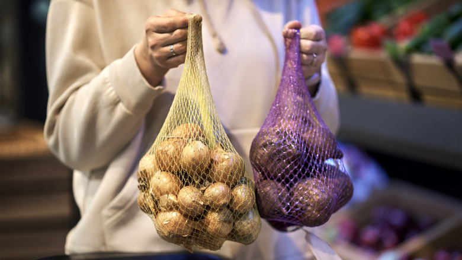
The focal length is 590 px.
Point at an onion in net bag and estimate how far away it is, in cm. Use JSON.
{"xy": [196, 167], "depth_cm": 91.0}
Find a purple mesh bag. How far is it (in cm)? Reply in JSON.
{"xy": [296, 155], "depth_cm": 95.4}
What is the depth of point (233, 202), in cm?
91.8
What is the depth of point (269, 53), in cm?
117.8
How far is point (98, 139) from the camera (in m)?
1.09
